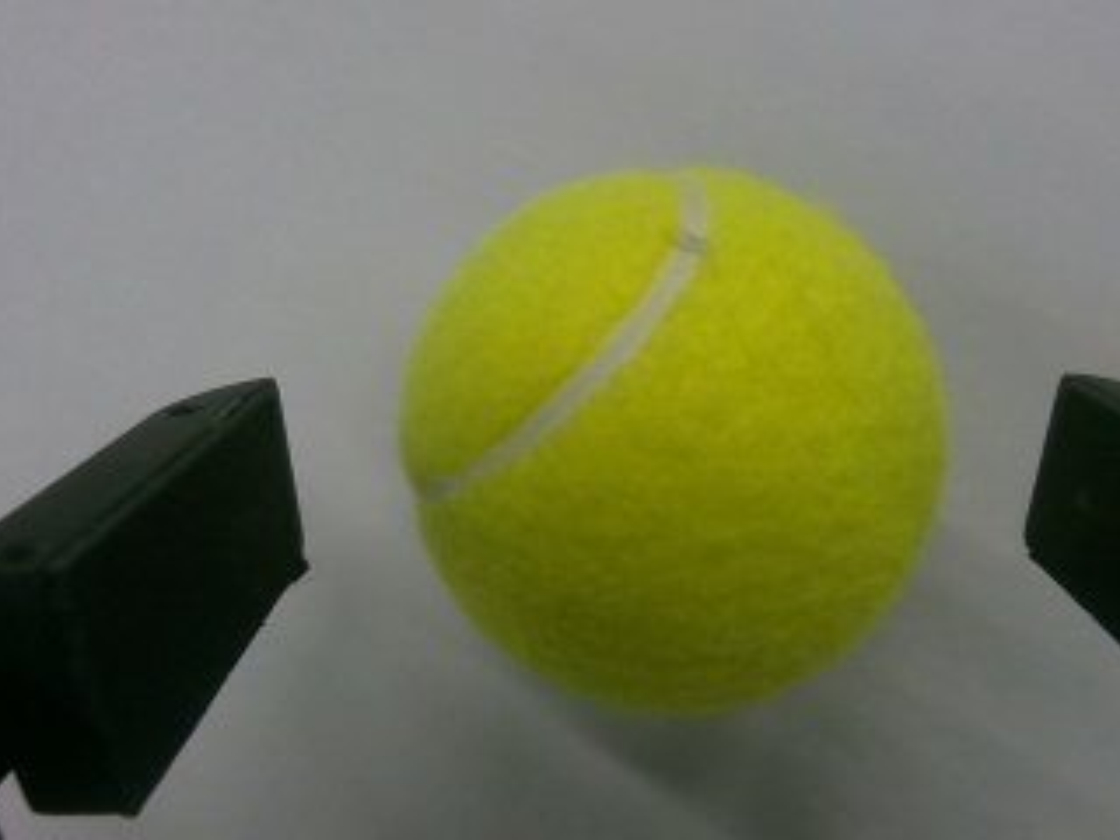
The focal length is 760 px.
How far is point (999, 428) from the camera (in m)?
0.131
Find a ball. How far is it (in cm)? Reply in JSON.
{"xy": [673, 435], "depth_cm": 6.9}
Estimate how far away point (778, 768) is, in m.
0.119
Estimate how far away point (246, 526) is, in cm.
7.9
